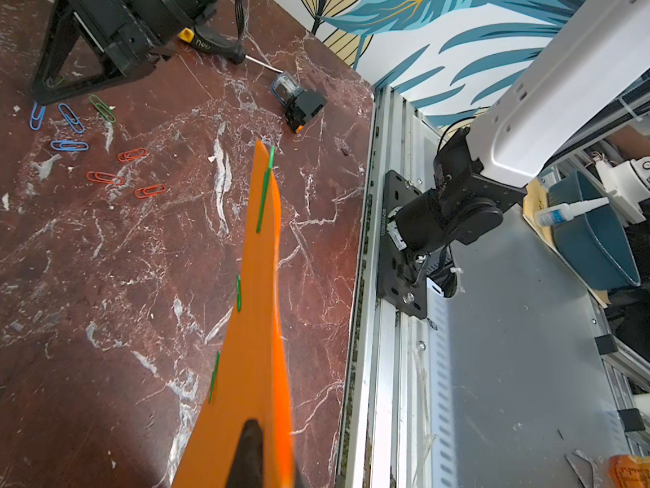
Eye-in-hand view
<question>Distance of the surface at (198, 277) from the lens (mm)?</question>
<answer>307mm.</answer>
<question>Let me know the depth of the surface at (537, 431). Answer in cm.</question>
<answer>53.1cm.</answer>
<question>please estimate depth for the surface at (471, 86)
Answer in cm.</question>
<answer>69.9cm.</answer>
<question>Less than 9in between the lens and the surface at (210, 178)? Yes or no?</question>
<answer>No.</answer>
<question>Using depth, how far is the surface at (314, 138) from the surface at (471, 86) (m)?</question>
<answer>0.359m.</answer>
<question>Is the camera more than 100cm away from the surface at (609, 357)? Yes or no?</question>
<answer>No.</answer>
